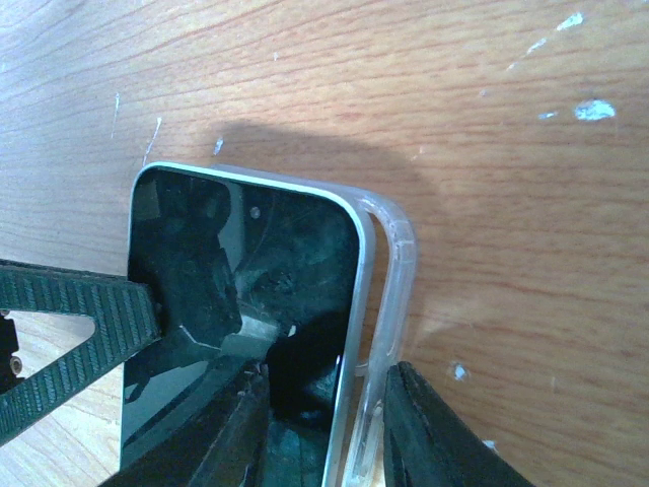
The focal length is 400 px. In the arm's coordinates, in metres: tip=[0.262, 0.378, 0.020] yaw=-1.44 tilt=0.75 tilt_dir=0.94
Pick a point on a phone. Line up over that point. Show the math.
Phone: pixel (256, 261)
Where the gripper would land: (330, 376)
Offset right in the picture ≈ -0.015 m
Offset up in the picture ≈ 0.028 m
Picture right, in the arm's axes = (cos(yaw), sin(yaw)) = (cos(-1.44), sin(-1.44)) = (0.130, -0.991)
Picture up, in the arm's axes = (-sin(yaw), cos(yaw)) = (0.991, 0.130)
Move = offset right * picture right + offset up * picture up = -0.015 * (0.130, -0.991) + 0.028 * (0.991, 0.130) = (0.026, 0.019) m
New position = tip + move = (0.262, 0.378) + (0.026, 0.019) = (0.288, 0.397) m
Distance to move = sqrt(0.026^2 + 0.019^2) = 0.032 m
Lined up to begin with (within 0.02 m)? 0.032 >= 0.02, so no
